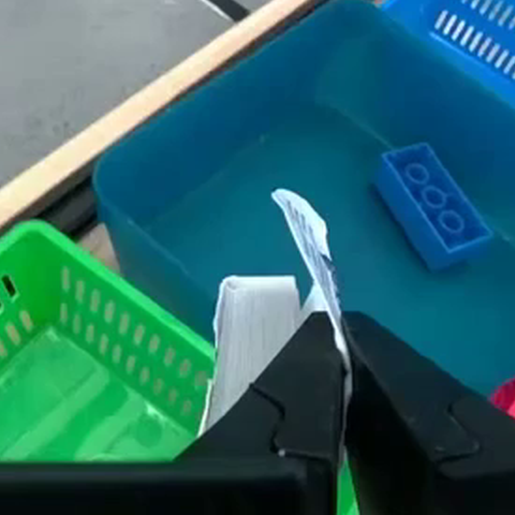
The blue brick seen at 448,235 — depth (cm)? Close to 30.4 centimetres.
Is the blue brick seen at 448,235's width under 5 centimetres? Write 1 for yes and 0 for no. 1
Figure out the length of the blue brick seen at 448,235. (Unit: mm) My estimate is 68 millimetres.
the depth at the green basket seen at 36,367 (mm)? That's 239 millimetres.
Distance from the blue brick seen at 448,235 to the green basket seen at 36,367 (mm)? approx 198 millimetres
